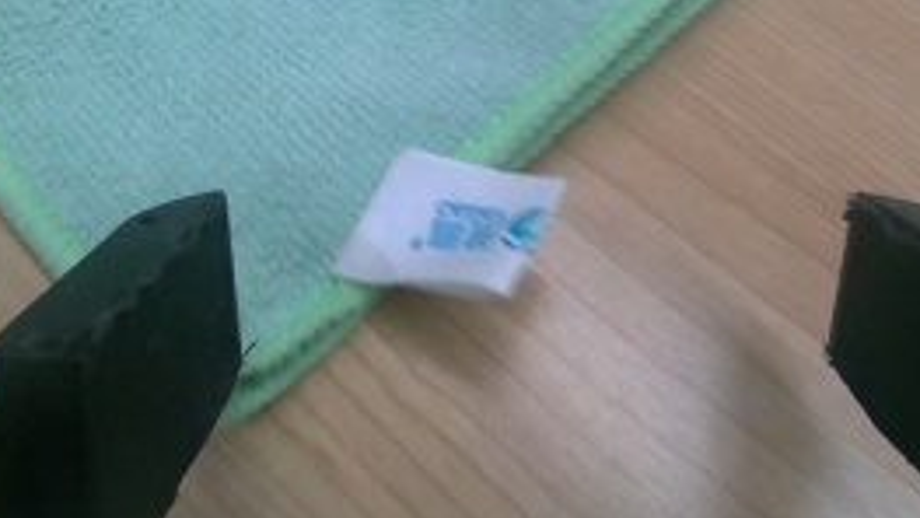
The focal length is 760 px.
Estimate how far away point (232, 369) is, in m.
0.089
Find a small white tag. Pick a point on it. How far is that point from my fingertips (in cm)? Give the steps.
Where the fingertips would meet: at (527, 232), depth ≈ 11.2 cm
Small white tag: at (456, 218), depth ≈ 11.1 cm
Ahead = object depth - fingertip depth = 11.1 - 11.2 = -0.1 cm
Right of the fingertips ≈ -1.0 cm
Down from the fingertips ≈ -0.2 cm
Distance = √(ahead² + right² + down²) = √((-0.1)² + (-1.0)² + (-0.2)²) = 1.0 cm
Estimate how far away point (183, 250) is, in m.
0.077
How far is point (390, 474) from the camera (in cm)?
11.1
